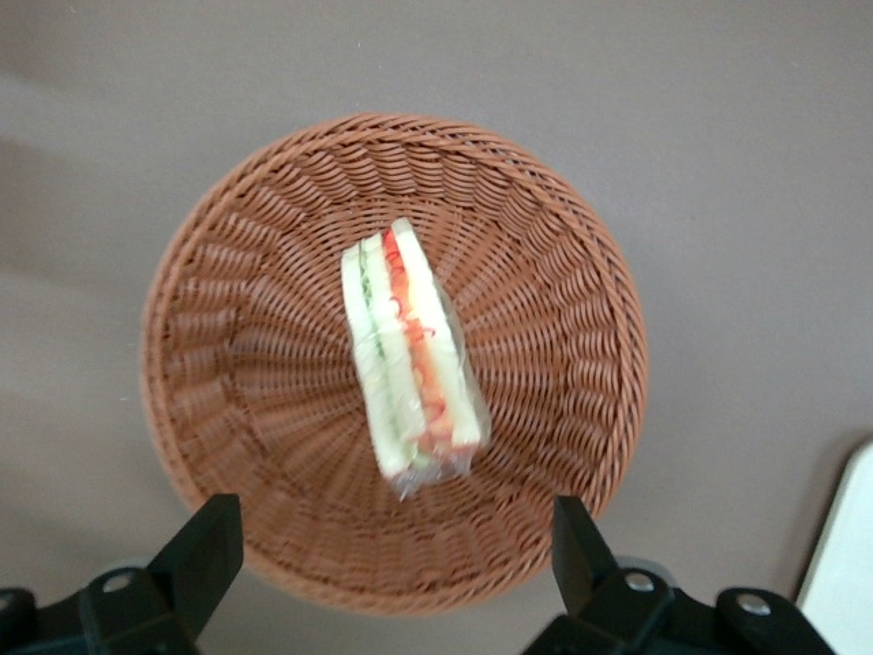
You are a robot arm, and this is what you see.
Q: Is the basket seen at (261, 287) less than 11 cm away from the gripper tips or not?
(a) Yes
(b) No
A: (b)
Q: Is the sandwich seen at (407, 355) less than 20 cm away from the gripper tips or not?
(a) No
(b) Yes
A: (b)
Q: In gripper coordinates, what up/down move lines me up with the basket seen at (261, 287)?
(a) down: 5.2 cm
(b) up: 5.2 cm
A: (b)
